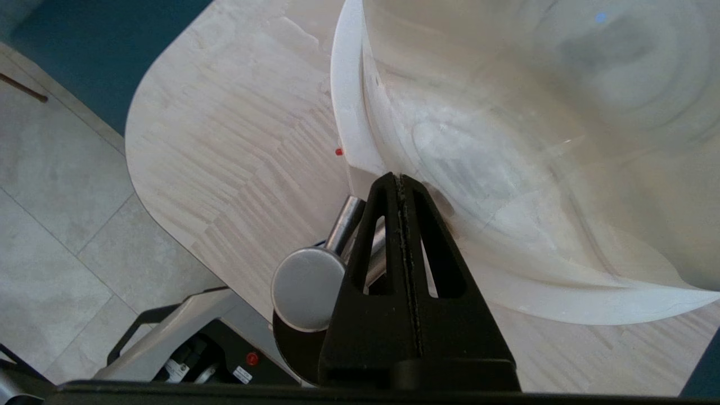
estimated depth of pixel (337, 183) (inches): 15
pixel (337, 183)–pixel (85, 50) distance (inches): 29
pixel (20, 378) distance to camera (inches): 16
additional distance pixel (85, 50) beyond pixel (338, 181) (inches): 14
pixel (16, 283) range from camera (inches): 49
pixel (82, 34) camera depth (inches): 30
